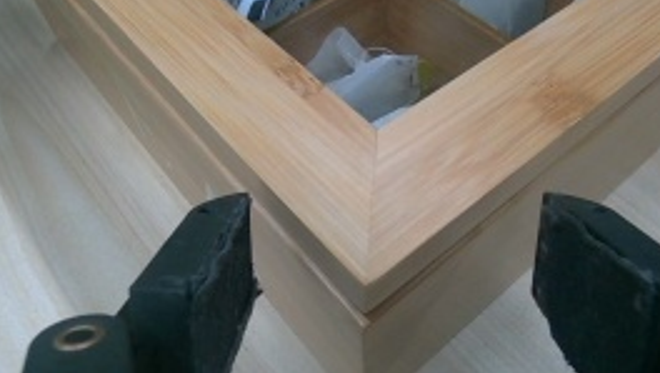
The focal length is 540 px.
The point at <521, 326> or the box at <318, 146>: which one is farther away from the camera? point at <521, 326>
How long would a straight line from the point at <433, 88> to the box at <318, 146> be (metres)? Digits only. 0.079
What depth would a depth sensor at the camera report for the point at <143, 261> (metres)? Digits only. 0.196
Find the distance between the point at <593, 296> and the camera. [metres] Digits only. 0.079
